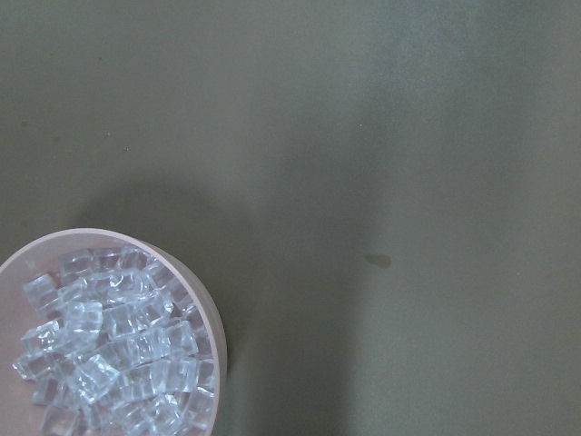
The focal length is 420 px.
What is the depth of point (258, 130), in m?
0.376
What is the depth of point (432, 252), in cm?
34.6
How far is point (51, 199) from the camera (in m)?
0.412
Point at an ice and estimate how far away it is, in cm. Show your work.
Position in the image: (39, 338)
Endpoints: (24, 346), (58, 331)
Apparent size = sqrt((58 - 24)^2 + (346 - 331)^2) = 37 px
True size ≈ 3.1 cm
Depth = focal length * true size / apparent size = 420 * 3.1 / 37 = 35.2 cm
